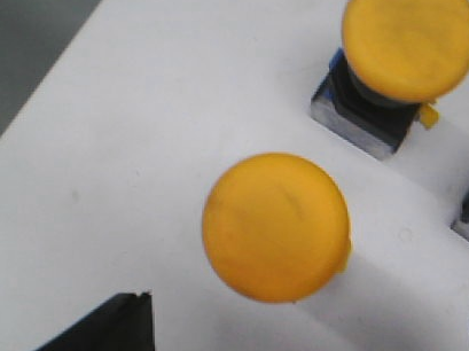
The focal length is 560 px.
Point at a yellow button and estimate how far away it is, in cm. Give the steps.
Pixel: (276, 217)
Opposite edges: (271, 154), (281, 300)
Size in pixels = √((281 - 271)² + (300 - 154)²) = 146 px
True size ≈ 3.8 cm
Distance = focal length · true size / size in pixels = 560 · 3.8 / 146 = 14.6 cm
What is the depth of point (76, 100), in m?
0.221
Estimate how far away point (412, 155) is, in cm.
22.7
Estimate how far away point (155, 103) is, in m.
0.223
